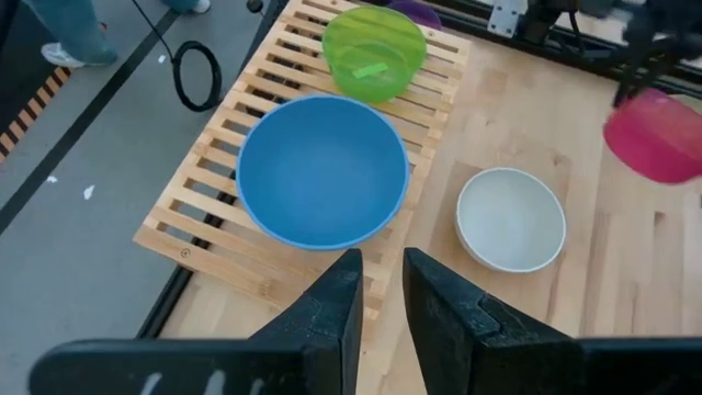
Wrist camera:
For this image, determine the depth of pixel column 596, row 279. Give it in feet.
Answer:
1.7
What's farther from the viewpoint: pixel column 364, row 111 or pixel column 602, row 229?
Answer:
pixel column 602, row 229
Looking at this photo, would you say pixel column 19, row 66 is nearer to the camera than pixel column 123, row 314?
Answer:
no
